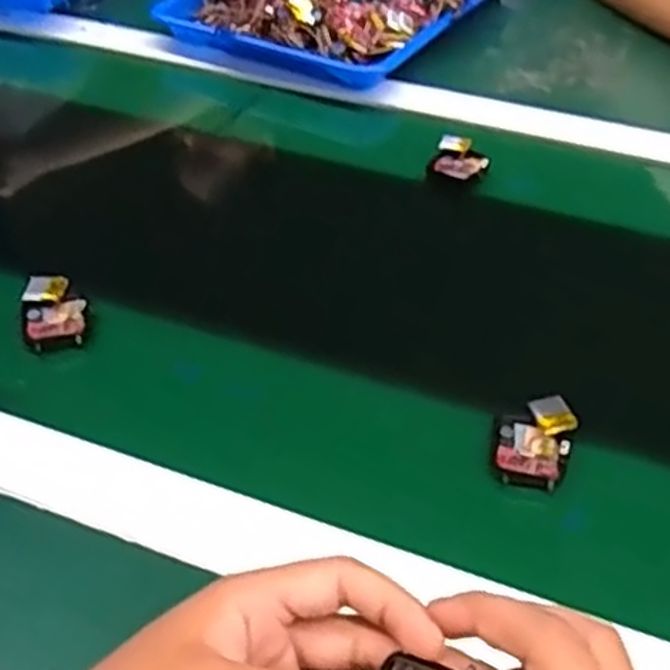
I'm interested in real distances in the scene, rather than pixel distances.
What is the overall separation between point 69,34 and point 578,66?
18.29 inches

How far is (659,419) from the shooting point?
3.325 feet

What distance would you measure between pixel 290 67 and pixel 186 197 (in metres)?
0.696

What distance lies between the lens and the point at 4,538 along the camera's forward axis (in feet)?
1.408

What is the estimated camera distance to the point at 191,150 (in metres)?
1.364

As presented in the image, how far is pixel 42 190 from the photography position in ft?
4.336

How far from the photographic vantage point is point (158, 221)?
1.417 metres

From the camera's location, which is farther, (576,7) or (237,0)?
(576,7)

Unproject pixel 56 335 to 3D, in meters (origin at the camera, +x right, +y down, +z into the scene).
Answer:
(-0.157, 0.000, 0.512)

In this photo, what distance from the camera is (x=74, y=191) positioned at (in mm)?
1337

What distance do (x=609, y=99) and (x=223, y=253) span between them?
848 mm

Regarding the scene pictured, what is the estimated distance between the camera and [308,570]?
0.322m

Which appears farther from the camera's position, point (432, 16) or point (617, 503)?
point (432, 16)

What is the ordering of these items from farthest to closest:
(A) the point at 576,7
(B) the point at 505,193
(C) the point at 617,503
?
(A) the point at 576,7, (B) the point at 505,193, (C) the point at 617,503

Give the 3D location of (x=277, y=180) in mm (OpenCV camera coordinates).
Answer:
(-92, -249, 1422)

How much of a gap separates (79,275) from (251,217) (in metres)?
0.285

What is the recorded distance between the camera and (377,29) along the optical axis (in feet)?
2.438

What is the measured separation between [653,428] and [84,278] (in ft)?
2.907

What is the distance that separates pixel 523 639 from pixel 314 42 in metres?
0.568

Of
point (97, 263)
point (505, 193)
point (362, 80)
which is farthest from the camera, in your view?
point (97, 263)

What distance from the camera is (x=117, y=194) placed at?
137.1cm

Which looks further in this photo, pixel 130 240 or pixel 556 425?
pixel 130 240

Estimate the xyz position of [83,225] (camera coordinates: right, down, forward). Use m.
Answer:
(-0.384, -0.168, 1.375)
